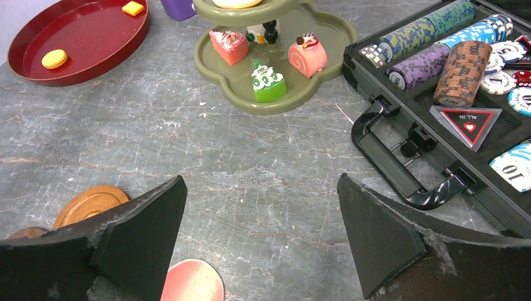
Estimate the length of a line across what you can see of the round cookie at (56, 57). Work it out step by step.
Physical size ~ 4.9 cm
Opposite edges: (43, 65), (66, 53)
Apparent size = sqrt((66 - 43)**2 + (65 - 53)**2) = 26 px
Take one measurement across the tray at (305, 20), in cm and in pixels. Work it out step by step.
Physical size ~ 24.7 cm
Opposite edges: (212, 82), (357, 39)
Apparent size = sqrt((357 - 212)**2 + (82 - 39)**2) = 151 px
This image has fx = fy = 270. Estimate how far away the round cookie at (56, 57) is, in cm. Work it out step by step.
Distance = focal length * physical size / apparent size = 270 * 4.9 / 26 = 50.9 cm
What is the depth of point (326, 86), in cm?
42.0
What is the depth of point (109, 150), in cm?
41.8
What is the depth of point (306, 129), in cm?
38.5
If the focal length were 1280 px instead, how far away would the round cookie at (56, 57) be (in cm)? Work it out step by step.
Distance = focal length * physical size / apparent size = 1280 * 4.9 / 26 = 241.2 cm
